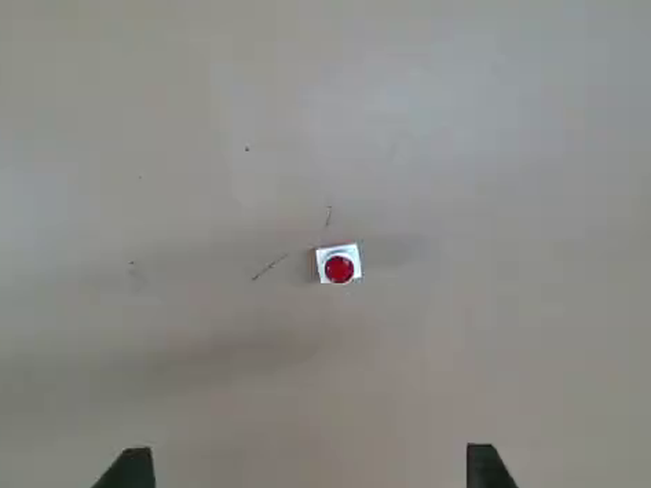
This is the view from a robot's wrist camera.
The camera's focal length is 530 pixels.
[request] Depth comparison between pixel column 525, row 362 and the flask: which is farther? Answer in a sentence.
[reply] I can't spot any flask.
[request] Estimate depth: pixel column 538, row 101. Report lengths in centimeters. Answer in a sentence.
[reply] It's roughly 48.9 centimetres from the lens.
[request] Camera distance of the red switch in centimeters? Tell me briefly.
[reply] Around 43.9 centimetres.
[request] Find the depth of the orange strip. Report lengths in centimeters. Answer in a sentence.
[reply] This image doesn't seem to have an orange strip in it.
